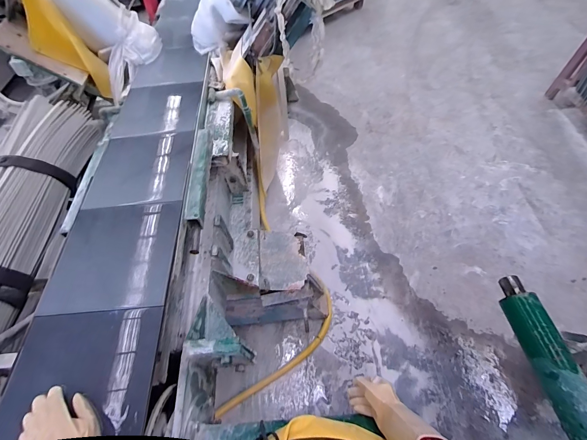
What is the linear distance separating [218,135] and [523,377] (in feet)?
5.349

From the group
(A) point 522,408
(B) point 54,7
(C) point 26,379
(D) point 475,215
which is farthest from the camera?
(D) point 475,215

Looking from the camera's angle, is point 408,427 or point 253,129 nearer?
point 408,427

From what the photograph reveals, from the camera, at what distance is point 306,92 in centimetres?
236.4

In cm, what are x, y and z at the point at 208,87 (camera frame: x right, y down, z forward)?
(-35.7, -55.6, 120.9)

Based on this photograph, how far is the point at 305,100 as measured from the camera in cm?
233.8

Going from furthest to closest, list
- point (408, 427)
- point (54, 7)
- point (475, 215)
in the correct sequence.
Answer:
point (475, 215), point (54, 7), point (408, 427)

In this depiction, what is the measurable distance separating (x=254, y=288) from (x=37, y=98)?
1.090m

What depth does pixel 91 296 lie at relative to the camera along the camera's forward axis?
0.671 m

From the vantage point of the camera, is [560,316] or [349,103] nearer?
[560,316]

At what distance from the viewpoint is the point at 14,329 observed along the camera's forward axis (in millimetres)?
684

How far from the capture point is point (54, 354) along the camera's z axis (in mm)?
608

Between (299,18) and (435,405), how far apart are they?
1.674m

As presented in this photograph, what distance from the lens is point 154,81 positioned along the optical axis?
1376mm

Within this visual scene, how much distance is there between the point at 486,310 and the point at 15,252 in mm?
1920

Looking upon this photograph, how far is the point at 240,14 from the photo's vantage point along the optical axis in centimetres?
116.3

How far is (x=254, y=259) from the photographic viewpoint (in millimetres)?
1117

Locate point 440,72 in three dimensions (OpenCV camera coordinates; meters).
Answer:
(1.142, -1.146, 2.251)

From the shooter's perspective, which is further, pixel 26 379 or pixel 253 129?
pixel 253 129

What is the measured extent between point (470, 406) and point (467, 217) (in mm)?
983

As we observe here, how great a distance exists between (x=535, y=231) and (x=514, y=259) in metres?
0.328

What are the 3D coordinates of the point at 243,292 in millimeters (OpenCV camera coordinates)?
(-181, 263, 1050)

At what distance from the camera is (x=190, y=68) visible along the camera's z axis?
1471 mm
